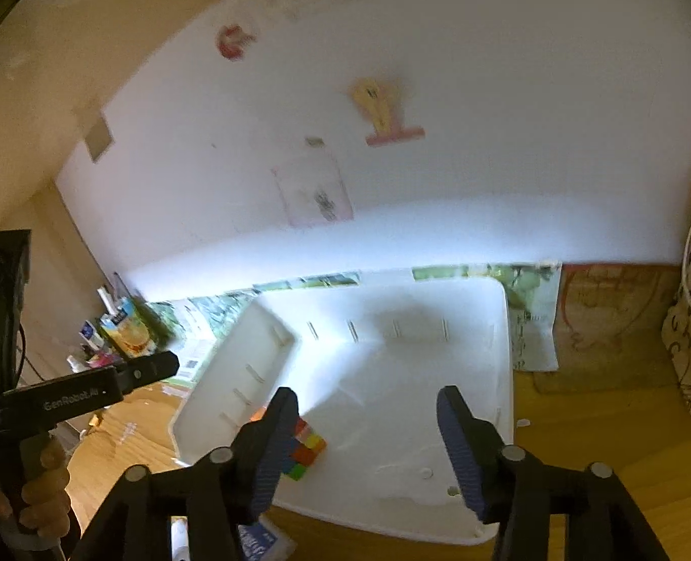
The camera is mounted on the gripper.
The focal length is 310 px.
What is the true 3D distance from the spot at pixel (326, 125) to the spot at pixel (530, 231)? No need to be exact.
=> Approximately 0.21 metres.
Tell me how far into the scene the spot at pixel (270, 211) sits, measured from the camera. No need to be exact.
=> Approximately 0.33 metres.
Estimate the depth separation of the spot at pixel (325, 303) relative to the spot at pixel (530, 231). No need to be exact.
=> Approximately 0.13 metres.
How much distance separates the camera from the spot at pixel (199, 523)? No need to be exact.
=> Approximately 0.05 metres.
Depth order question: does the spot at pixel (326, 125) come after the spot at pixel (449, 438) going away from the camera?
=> Yes.
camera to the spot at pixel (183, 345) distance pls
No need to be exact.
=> Approximately 0.55 metres.
